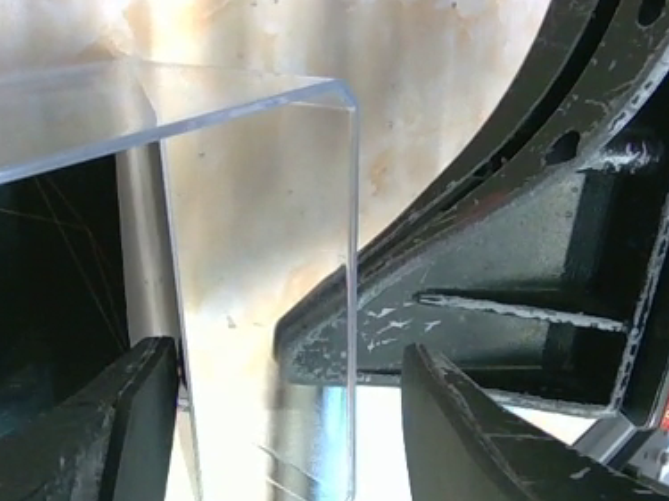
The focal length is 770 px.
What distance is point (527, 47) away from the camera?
308 millimetres

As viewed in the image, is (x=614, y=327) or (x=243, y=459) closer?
(x=614, y=327)

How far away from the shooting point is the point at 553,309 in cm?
18.2

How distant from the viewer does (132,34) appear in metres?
0.169

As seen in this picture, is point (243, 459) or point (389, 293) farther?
point (243, 459)

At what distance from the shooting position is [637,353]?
0.183 meters

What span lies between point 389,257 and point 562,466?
0.318 ft

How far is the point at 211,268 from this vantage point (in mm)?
204

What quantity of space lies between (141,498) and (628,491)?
6.6 cm

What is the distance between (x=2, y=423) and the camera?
16.2 centimetres

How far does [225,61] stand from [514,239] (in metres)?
0.082

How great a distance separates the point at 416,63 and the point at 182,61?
0.318ft

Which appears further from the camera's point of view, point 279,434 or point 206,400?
point 279,434

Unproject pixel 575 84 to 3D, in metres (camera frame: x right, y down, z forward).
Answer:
(0.053, -0.037, 0.176)

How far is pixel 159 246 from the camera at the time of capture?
0.188m

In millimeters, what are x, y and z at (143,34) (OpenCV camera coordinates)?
(-43, -48, 171)

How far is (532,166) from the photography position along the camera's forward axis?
173 millimetres
